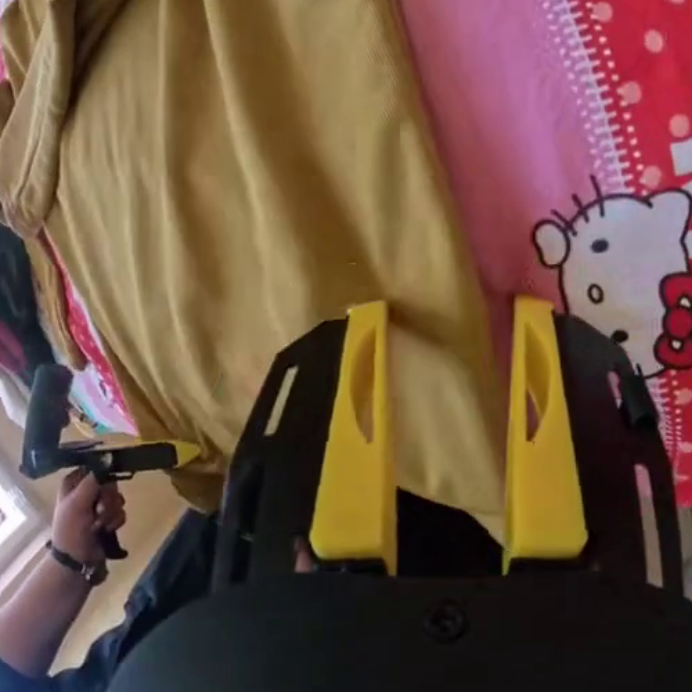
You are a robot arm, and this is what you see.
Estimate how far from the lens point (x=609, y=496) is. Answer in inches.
Approximately 2.3 inches
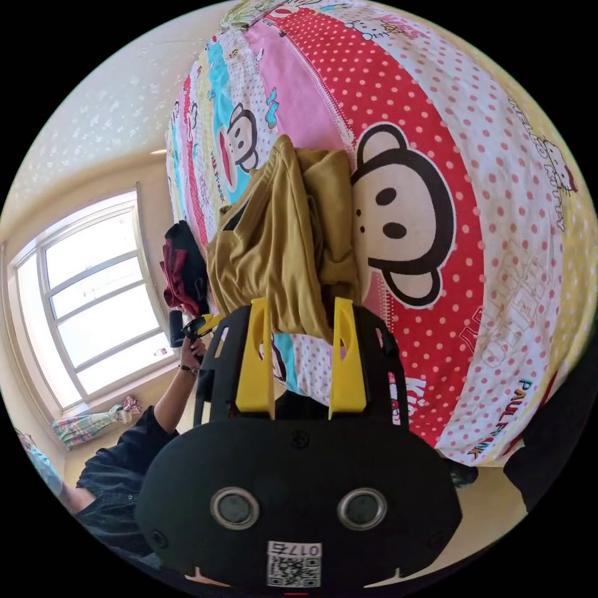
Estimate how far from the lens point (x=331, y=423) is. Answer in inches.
Approximately 1.9 inches
